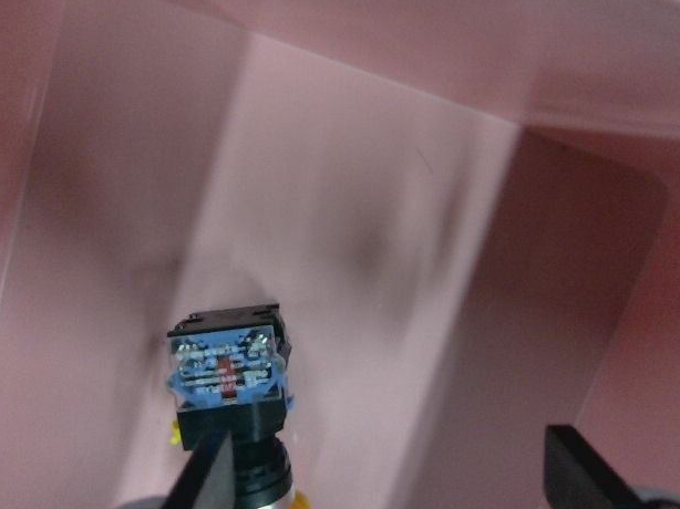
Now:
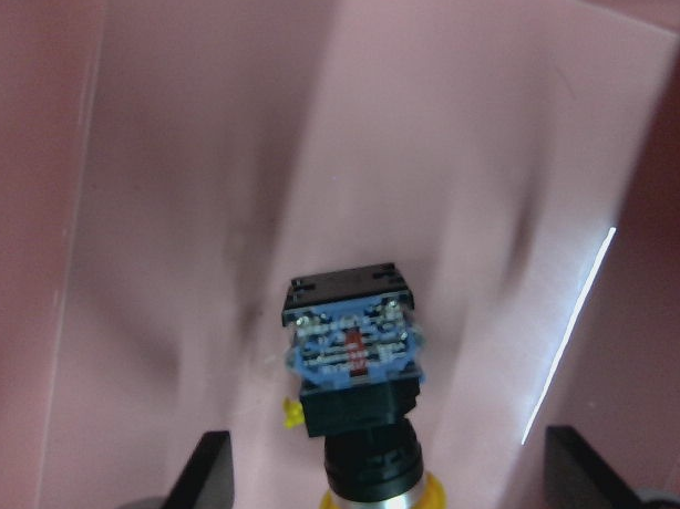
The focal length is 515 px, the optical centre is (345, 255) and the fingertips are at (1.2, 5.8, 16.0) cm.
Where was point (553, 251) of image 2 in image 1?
[416, 302]
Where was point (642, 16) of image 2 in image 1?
[490, 111]
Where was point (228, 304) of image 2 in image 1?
[136, 332]
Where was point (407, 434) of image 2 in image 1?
[276, 453]
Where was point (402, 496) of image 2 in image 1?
[268, 507]
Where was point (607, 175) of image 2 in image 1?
[459, 237]
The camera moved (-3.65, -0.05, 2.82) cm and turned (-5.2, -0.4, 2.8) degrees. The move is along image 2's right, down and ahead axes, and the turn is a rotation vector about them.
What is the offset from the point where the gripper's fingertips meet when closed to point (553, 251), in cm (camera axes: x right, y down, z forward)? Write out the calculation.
Same point in image 1: (416, 302)
Lens distortion: small
Without the rotation = (416, 302) rotated by (5.2, 0.4, -2.8) degrees = (420, 252)
Shift in x = 420 - 553 = -133 px
Pixels from centre = 420 - 345 = 75 px
Depth = (focal length × move right - pixels from centre × move ahead) / shift = (515 × (-3.65) - 75 × 2.82) / (-133) = (-1879.75 - 211.5) / (-133) = -2091.25 / (-133) = 15.7 cm
Right of the camera = (x - centre x) × depth / focal length = (553 - 345) × 15.7 / 515 = 6.3 cm
Down from the camera = (y - centre y) × depth / focal length = (251 - 255) × 15.7 / 515 = -0.1 cm
From the fingertips = (right, down, depth) - fingertips = (6.3, -0.1, 15.7) - (1.2, 5.8, 16.0) = (5.1, -5.9, -0.3) cm
Would closing now pinch that exact spot? no
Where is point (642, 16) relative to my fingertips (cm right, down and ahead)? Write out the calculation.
Same point in image 1: (490, 111)
Lens distortion: small
Without the rotation = (490, 111) rotated by (5.2, 0.4, -2.8) degrees = (490, 51)
Shift in x = 490 - 642 = -152 px
Pixels from centre = 490 - 345 = 145 px
Depth = (focal length × move right - pixels from centre × move ahead) / shift = (515 × (-3.65) - 145 × 2.82) / (-152) = (-1879.75 - 408.9) / (-152) = -2288.65 / (-152) = 15.1 cm
Right of the camera = (x - centre x) × depth / focal length = (642 - 345) × 15.1 / 515 = 8.7 cm
Down from the camera = (y - centre y) × depth / focal length = (16 - 255) × 15.1 / 515 = -7.0 cm
From the fingertips = (right, down, depth) - fingertips = (8.7, -7.0, 15.1) - (1.2, 5.8, 16.0) = (7.5, -12.8, -0.9) cm
Would closing now pinch that exact spot? no
